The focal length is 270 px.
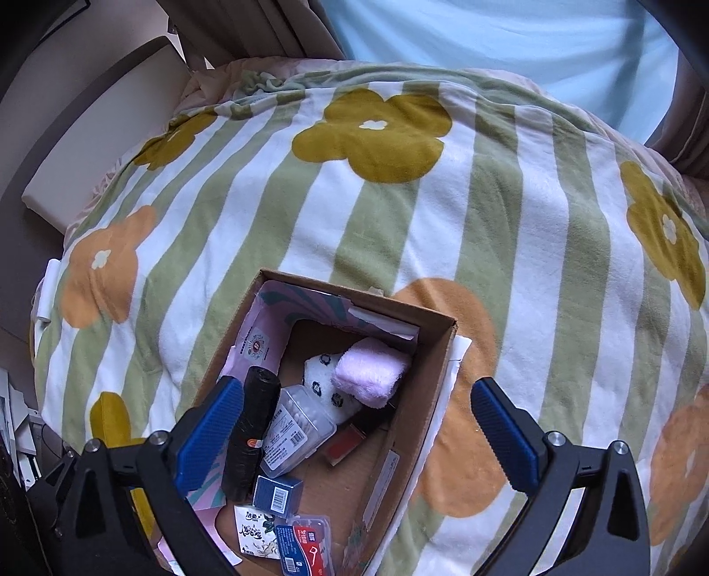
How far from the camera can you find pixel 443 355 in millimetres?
178

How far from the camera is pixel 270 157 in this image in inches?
15.20

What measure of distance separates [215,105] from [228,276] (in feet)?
1.921

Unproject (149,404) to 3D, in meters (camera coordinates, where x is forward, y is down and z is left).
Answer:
(0.305, 0.155, 0.313)

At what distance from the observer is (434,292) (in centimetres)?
28.6

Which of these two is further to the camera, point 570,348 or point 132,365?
point 132,365

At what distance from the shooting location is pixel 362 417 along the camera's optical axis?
0.244 meters

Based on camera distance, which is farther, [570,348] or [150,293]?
[150,293]

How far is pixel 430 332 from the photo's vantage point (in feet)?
0.652

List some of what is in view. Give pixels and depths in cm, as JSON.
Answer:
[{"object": "flower-striped blanket", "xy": [509, 213], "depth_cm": 28.6}]

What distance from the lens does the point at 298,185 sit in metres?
0.348

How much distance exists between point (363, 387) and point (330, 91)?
58.3cm

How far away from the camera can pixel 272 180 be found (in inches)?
14.11

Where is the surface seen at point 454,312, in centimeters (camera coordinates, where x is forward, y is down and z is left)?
(27.7, 1.0, -10.7)

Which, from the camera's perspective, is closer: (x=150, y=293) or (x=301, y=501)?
(x=301, y=501)

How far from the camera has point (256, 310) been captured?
0.229 meters

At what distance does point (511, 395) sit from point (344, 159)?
0.371 meters

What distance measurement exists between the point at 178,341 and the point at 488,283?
39.3 cm
